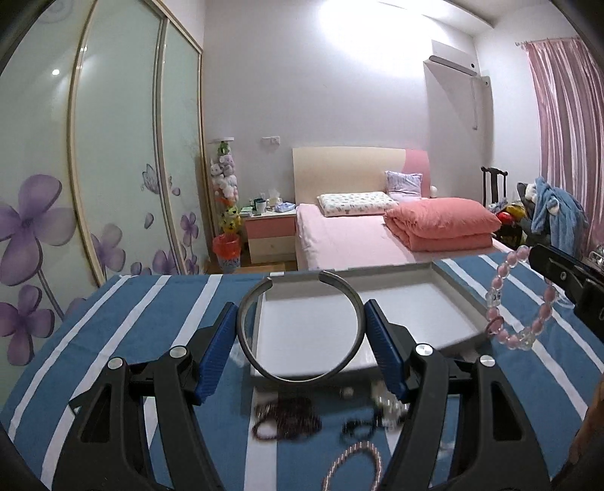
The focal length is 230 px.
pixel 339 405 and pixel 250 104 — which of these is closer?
pixel 339 405

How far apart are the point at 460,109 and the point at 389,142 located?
121.2 centimetres

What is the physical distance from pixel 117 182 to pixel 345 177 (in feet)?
6.26

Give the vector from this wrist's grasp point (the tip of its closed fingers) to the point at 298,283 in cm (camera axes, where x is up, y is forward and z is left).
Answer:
(-3.0, 26.1, 0.5)

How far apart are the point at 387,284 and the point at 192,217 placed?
1797 mm

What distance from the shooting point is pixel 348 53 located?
5.785 ft

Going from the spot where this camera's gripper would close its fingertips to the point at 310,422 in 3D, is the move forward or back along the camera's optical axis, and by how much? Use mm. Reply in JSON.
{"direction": "forward", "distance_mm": 45}

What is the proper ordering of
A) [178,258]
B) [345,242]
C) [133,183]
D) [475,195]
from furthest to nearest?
[475,195], [178,258], [345,242], [133,183]

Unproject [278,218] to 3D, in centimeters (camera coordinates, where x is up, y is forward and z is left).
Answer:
(23.1, 199.3, 19.3)

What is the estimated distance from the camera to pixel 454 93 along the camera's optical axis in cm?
192.1

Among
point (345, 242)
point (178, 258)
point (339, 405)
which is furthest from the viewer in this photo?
point (178, 258)

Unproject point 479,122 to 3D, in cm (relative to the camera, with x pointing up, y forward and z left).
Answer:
(160.8, 205.1, -234.3)

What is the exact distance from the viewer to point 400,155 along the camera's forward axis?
2127 millimetres

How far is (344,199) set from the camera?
1.98 m

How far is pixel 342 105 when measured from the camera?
6.524ft

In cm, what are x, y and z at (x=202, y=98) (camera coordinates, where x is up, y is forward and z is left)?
(147.3, 183.9, 98.8)

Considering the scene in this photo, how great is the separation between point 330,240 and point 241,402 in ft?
4.14

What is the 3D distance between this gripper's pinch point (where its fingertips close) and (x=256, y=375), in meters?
0.12

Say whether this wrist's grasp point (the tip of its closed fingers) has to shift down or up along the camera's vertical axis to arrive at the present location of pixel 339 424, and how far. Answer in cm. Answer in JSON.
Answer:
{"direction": "down", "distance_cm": 13.7}

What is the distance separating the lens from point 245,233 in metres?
2.17

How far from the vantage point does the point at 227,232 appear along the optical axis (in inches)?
83.71

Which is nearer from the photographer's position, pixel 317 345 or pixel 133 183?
pixel 317 345

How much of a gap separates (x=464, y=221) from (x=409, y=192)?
1.08 meters

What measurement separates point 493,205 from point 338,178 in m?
1.72

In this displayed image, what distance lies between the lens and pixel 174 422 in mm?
41

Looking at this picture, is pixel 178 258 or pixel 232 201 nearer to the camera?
pixel 178 258

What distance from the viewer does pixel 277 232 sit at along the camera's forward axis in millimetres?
2041
